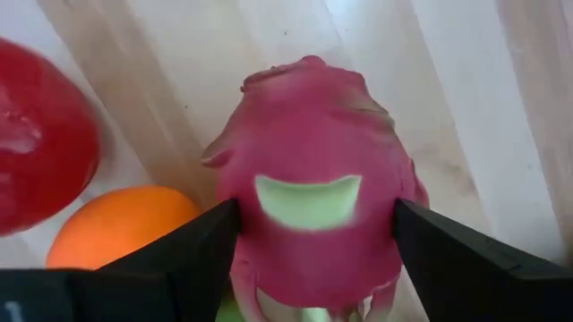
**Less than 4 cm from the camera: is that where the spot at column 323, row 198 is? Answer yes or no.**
no

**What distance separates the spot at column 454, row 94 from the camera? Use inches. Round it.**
6 in

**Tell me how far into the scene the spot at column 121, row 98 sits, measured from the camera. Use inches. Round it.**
6 in

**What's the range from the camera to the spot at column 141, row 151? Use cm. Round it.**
16 cm

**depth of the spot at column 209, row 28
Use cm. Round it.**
15 cm

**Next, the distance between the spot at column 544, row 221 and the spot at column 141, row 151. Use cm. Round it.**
24 cm

